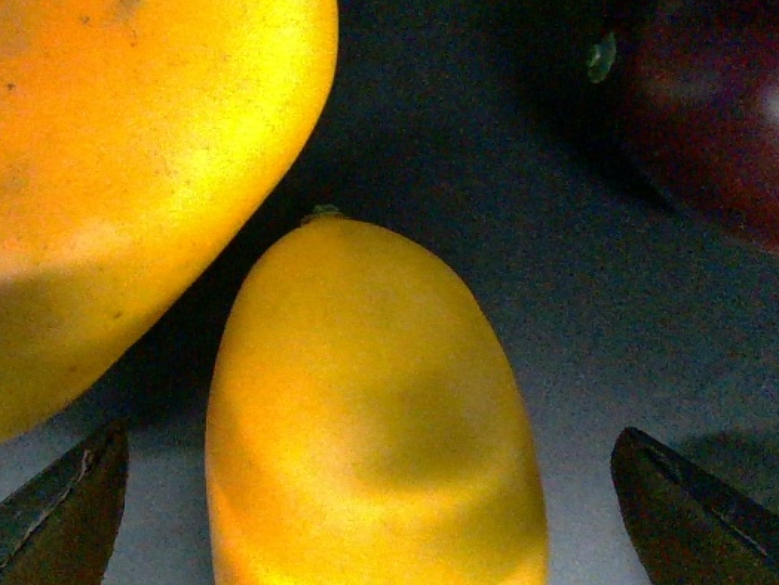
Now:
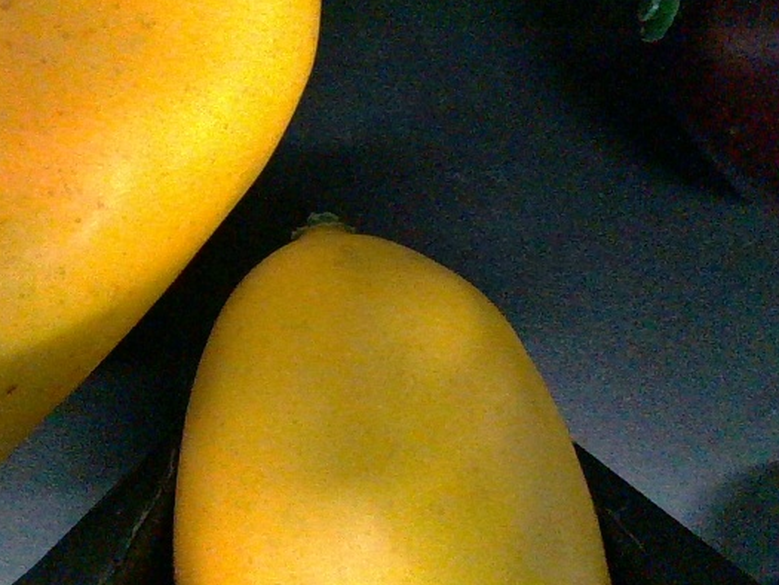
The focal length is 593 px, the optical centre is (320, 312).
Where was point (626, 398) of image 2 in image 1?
[580, 369]
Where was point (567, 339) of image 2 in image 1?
[529, 315]
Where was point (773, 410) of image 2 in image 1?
[708, 386]
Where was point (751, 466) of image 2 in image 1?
[688, 435]
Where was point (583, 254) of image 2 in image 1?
[544, 244]
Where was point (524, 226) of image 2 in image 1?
[494, 218]
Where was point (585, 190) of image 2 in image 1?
[547, 190]
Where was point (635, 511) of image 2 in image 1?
on the gripper
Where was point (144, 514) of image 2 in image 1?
on the gripper
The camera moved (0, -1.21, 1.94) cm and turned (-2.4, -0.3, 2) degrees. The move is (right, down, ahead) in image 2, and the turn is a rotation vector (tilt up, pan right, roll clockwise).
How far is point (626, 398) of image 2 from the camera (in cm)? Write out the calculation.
In image 1: (580, 369)
Lens distortion: small
With the camera's turn undone = (580, 369) rotated by (2.4, 0.3, -2) degrees = (584, 335)
Shift in y = 335 - 398 = -63 px
Pixels from centre = 335 - 312 = 23 px
Depth = (focal length * move down - pixels from centre * move ahead) / shift = (593 * (-1.21) - 23 * 1.94) / (-63) = (-717.53 - 44.62) / (-63) = -762.15 / (-63) = 12.1 cm
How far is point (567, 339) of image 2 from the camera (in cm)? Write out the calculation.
In image 1: (529, 315)
Lens distortion: small
With the camera's turn undone = (529, 315) rotated by (2.4, 0.3, -2) degrees = (532, 283)
Shift in y = 283 - 339 = -56 px
Pixels from centre = 283 - 312 = -29 px
Depth = (focal length * move down - pixels from centre * move ahead) / shift = (593 * (-1.21) - (-29) * 1.94) / (-56) = (-717.53 - (-56.26)) / (-56) = -661.27 / (-56) = 11.8 cm
